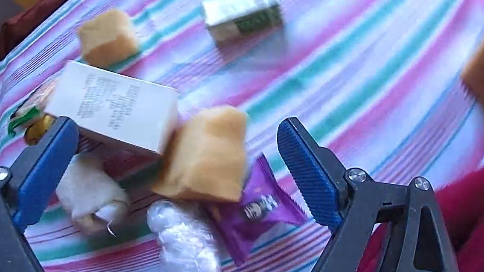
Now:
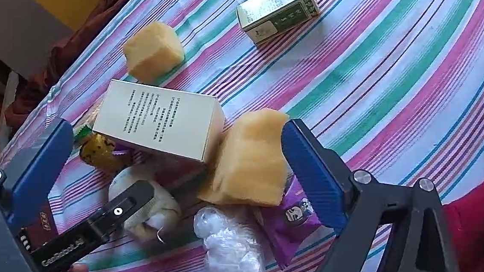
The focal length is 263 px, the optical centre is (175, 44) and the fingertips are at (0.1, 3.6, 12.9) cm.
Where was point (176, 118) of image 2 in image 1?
[134, 107]
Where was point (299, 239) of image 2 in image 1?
[255, 236]
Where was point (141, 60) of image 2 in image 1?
[98, 45]
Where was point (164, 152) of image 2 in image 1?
[120, 141]
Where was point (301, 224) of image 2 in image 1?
[259, 221]
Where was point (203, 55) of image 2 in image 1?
[160, 48]
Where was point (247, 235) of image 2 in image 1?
[204, 230]
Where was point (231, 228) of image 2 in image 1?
[187, 223]
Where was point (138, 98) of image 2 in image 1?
[94, 83]
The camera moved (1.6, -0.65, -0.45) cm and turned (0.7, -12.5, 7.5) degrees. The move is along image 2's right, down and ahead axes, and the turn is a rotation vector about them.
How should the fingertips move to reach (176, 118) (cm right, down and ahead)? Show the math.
Match in image 1: (134, 107)
Lens distortion: small
Without the rotation = (134, 107) rotated by (-0.7, 12.5, -7.5) degrees = (200, 111)
Shift in x = 200 − 176 = 24 px
Pixels from centre = 200 − 175 = 25 px
Depth = (focal length × move right − pixels from centre × move ahead) / shift = (263 × 1.6 − 25 × (-0.45)) / 24 = (420.8 − (-11.25)) / 24 = 432.05 / 24 = 18.0 cm
Right of the camera ≈ 0.0 cm
Down from the camera ≈ 5.3 cm
From the fingertips = (right, down, depth) − fingertips = (0.0, 5.3, 18.0) − (0.1, 3.6, 12.9) = (-0.1, 1.7, 5.1) cm
Would the fingertips close on that exact spot? no
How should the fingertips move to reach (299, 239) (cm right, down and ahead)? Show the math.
Match in image 1: (255, 236)
Lens distortion: too large to triangulate
Depth ≈ 11.4 cm
Right of the camera ≈ 7.6 cm
Down from the camera ≈ 12.0 cm
From the fingertips = (right, down, depth) − fingertips = (7.6, 12.0, 11.4) − (0.1, 3.6, 12.9) = (7.5, 8.4, -1.5) cm
Would the fingertips close on that exact spot? no
